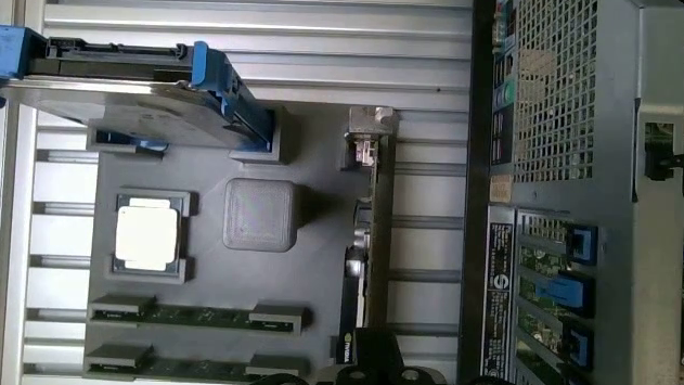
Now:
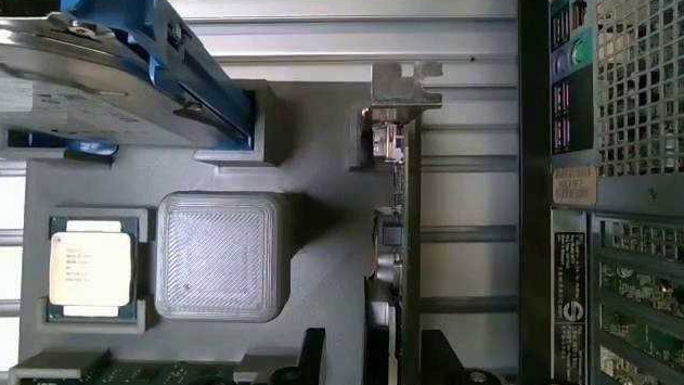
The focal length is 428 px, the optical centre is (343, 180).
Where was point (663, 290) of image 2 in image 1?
[568, 268]
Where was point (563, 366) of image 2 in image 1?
[491, 321]
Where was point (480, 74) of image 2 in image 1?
[443, 101]
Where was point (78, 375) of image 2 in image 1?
[136, 310]
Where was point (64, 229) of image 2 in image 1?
[128, 204]
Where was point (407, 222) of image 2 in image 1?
[374, 207]
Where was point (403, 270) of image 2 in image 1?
[370, 238]
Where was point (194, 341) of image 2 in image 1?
[219, 292]
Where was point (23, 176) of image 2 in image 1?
[96, 163]
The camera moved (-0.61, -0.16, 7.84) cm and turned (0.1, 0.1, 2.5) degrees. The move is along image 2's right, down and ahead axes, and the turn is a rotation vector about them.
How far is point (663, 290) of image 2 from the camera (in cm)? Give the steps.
Same point in image 1: (568, 268)
Lens distortion: small
With the camera's turn undone = (568, 268) rotated by (-0.1, -0.1, -2.5) degrees = (571, 259)
Shift in x = 571 - 663 = -92 px
Pixels from centre = 571 - 343 = 228 px
Depth = (focal length · move right - pixels from centre · move ahead) / shift = (428 · (-0.61) - 228 · 7.84) / (-92) = (-261.08 - 1787.52) / (-92) = -2048.6 / (-92) = 22.3 cm
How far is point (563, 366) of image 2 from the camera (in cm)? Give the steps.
Same point in image 1: (491, 321)
Lens distortion: small
With the camera's turn undone = (491, 321) rotated by (-0.1, -0.1, -2.5) degrees = (496, 315)
Shift in x = 496 - 563 = -67 px
Pixels from centre = 496 - 343 = 153 px
Depth = (focal length · move right - pixels from centre · move ahead) / shift = (428 · (-0.61) - 153 · 7.84) / (-67) = (-261.08 - 1199.52) / (-67) = -1460.6 / (-67) = 21.8 cm
